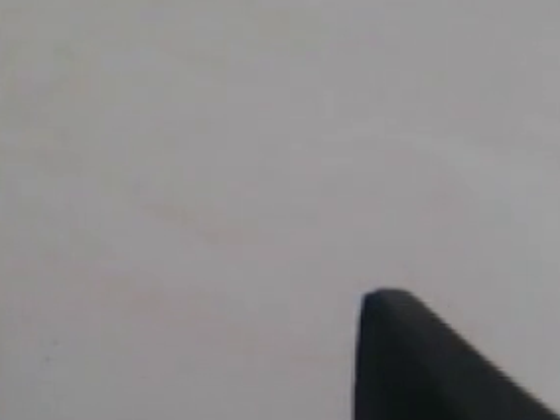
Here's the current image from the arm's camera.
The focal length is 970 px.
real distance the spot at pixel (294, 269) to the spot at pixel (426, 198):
57 millimeters
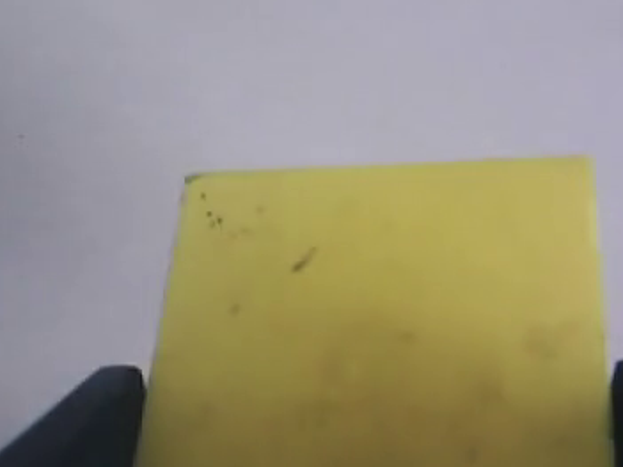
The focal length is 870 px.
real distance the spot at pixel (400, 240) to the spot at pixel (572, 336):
26 millimeters
